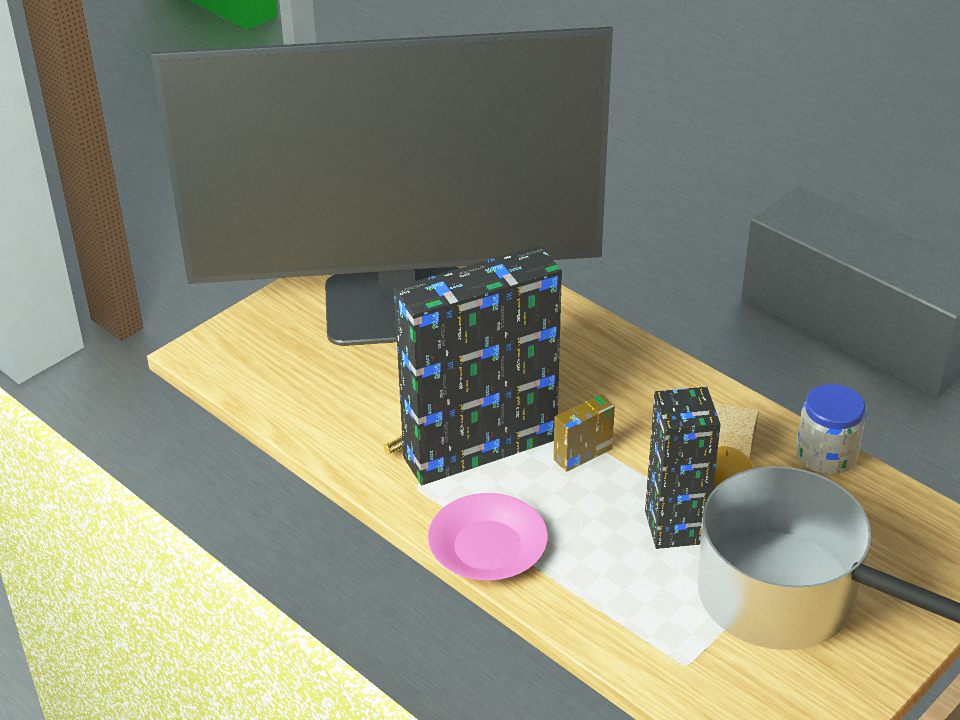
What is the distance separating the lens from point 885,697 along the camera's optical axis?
1848 millimetres

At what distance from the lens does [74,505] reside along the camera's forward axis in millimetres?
1958

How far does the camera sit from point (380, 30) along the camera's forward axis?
4.878 m

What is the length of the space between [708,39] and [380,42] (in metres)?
2.874

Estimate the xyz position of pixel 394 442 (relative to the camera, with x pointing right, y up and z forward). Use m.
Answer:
(-0.116, -0.112, 2.148)

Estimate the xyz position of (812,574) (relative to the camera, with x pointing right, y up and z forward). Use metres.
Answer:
(0.417, -0.269, 1.987)

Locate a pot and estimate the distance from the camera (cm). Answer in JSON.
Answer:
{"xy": [791, 549], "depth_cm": 202.0}

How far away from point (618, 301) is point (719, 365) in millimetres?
324

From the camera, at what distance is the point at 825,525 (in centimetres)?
199.7

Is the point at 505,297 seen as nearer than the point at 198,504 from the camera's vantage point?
Yes

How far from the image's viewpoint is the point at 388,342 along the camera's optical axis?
7.702 feet

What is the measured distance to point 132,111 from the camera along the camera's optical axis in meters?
4.530

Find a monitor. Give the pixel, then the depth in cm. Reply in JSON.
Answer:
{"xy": [385, 160], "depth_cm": 223.7}

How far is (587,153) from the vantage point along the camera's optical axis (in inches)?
89.06

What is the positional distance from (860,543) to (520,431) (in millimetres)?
477

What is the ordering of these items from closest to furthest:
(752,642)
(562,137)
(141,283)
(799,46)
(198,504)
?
(752,642) < (562,137) < (198,504) < (141,283) < (799,46)

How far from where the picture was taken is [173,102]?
7.039ft

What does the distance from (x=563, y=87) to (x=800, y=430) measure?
56.9 centimetres
